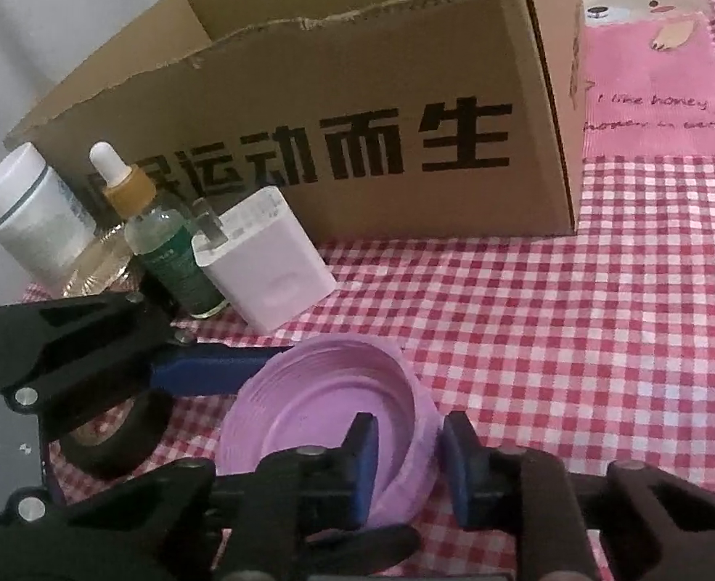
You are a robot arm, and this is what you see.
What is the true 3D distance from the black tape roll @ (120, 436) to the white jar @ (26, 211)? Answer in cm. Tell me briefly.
Somewhere around 13.4 cm.
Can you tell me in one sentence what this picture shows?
A robot's black gripper is near a round purple lid-like object on a red and white checked cloth, with a white charger plug, a dropper bottle, a white container and a cardboard box with Chinese writing behind it.
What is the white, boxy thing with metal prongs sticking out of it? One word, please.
Charger
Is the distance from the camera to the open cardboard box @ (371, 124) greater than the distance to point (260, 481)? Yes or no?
Yes.
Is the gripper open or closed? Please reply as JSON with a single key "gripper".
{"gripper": "open"}
